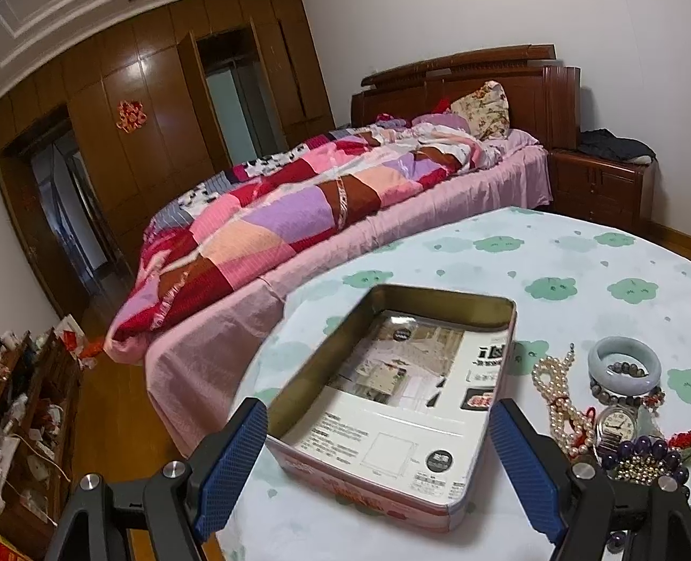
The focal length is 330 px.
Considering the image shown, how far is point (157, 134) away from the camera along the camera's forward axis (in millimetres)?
2554

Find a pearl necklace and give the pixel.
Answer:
[553,389]

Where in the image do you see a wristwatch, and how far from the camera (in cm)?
(614, 426), 16.0 cm

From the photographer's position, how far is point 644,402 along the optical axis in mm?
165

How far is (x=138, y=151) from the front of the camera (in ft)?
8.180

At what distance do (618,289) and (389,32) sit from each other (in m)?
2.867

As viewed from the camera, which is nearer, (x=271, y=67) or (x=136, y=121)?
(x=136, y=121)

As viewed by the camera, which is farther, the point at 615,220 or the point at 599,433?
the point at 615,220

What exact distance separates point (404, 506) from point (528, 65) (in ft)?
6.928

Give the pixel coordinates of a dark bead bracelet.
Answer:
(628, 370)

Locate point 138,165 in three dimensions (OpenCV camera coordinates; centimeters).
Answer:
(-198.0, -112.8, 253.8)

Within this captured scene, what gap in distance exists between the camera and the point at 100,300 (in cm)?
300.4

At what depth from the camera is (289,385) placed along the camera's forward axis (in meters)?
0.243

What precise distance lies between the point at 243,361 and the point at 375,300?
24.39 inches

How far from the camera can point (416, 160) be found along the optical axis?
127.6cm

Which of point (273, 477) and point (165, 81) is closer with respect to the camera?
point (273, 477)

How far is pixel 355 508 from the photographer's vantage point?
0.594 ft

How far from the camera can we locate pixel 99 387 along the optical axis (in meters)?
1.521

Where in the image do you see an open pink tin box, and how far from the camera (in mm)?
(395, 410), 250 mm

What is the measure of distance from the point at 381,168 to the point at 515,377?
1.075 meters

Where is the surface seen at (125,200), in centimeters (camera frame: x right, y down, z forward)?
(-210.3, -80.9, 256.5)
